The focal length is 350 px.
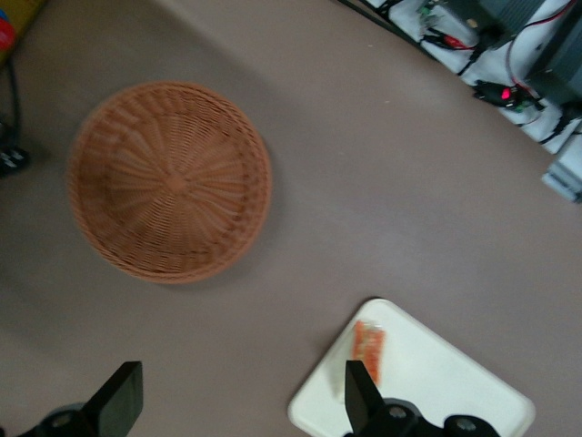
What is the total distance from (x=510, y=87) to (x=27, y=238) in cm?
81.1

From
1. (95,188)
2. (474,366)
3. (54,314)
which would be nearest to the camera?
(95,188)

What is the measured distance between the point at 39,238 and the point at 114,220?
0.130 meters

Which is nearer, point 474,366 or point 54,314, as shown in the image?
point 54,314

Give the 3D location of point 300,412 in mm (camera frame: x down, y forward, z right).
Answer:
(323, 598, 12)

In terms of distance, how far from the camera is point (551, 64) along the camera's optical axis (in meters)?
0.522

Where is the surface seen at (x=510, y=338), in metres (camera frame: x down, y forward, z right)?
(0.202, 0.615, 0.381)

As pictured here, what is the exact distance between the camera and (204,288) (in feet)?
1.891

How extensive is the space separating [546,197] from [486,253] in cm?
14.1

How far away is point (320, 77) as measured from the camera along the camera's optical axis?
0.563 metres

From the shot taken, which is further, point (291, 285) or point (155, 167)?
point (291, 285)

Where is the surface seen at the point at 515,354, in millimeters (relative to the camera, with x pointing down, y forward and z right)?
(232, 618, 391)

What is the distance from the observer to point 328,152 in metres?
0.572

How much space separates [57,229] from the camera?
0.556 meters

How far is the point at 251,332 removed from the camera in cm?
58.7

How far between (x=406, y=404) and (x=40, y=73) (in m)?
0.665

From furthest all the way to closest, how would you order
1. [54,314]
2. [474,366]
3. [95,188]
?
[474,366]
[54,314]
[95,188]

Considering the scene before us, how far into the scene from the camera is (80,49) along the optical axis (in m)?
0.537

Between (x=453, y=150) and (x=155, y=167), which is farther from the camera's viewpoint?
(x=453, y=150)

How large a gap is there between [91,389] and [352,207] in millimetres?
525

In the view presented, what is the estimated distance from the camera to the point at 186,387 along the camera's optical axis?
587mm

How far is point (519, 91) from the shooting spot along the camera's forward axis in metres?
0.571

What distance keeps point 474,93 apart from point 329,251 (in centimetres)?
35.4
